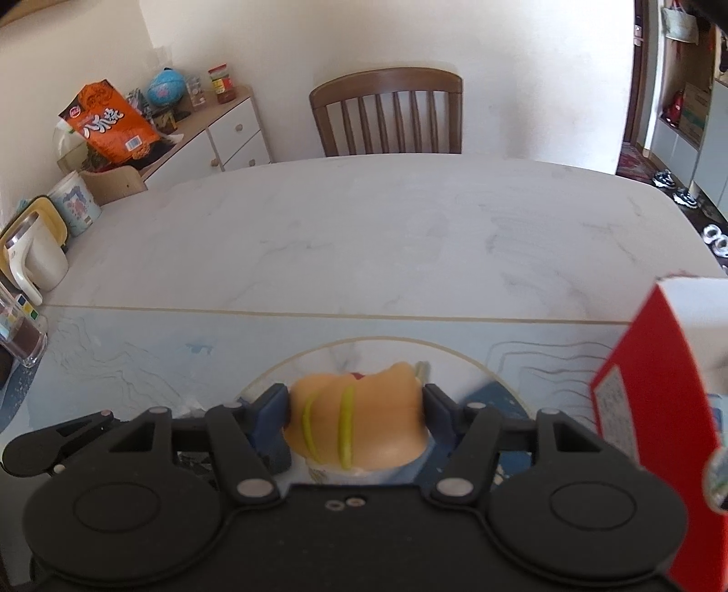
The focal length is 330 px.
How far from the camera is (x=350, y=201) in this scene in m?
0.391

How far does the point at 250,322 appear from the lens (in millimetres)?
294

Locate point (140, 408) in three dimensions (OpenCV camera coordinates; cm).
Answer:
(-19.3, 8.7, 25.1)

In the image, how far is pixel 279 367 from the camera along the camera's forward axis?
0.846ft

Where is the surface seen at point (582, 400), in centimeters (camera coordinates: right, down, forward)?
(16.1, 6.3, 19.5)

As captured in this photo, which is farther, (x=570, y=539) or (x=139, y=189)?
(x=139, y=189)

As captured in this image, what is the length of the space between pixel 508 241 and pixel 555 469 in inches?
11.49

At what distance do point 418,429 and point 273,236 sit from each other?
0.309 m

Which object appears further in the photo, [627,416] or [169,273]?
[169,273]

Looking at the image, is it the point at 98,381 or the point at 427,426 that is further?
the point at 98,381

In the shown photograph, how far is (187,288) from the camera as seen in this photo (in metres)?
0.343

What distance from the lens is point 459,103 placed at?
32.30 inches

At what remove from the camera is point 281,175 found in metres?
0.469

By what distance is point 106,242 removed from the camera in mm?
477

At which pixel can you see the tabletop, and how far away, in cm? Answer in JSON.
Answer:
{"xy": [365, 236], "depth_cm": 34.4}

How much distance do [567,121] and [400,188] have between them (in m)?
0.892

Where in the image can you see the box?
[656, 420]

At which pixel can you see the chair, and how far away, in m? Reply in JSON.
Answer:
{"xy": [386, 81], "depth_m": 0.809}

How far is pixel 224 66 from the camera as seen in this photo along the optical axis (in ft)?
2.694

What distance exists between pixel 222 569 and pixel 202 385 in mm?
249
